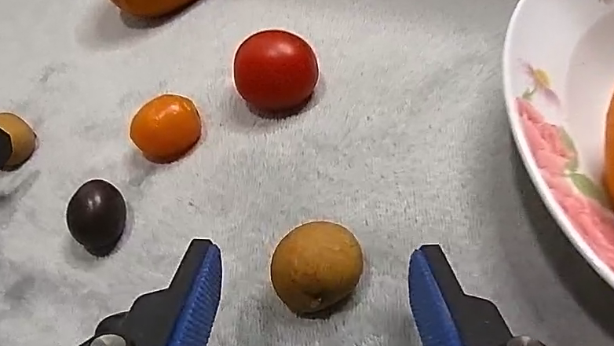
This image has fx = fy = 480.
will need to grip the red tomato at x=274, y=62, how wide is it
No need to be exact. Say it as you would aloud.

thirty-two millimetres

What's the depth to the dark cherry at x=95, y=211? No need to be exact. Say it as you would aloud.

one hundred fifty-eight millimetres

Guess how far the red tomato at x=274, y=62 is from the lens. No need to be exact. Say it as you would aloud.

one hundred seventy-six millimetres

